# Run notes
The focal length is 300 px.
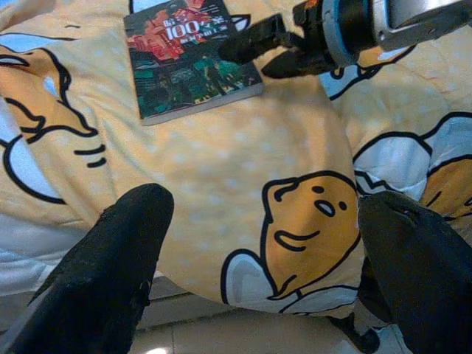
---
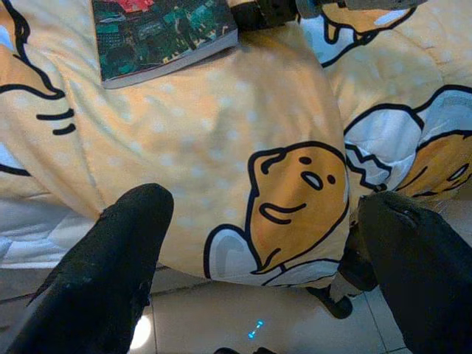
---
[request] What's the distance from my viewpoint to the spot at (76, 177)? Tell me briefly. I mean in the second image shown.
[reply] It's 251 mm away.
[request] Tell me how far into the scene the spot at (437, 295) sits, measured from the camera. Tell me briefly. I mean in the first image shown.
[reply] Maybe 64 mm.
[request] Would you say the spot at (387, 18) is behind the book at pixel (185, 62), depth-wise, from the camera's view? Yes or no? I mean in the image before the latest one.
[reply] No.
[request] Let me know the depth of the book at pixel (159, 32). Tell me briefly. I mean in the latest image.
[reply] Roughly 305 mm from the viewpoint.
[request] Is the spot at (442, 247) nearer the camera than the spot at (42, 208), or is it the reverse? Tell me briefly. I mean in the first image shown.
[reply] That would be the spot at (442, 247).
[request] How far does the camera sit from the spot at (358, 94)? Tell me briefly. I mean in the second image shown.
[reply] Its depth is about 315 mm.
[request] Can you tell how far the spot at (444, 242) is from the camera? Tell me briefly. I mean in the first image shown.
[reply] About 67 mm.
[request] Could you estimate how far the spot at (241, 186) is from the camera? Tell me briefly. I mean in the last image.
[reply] Roughly 292 mm.
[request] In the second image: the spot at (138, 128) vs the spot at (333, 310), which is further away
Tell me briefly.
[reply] The spot at (333, 310), it's more distant.
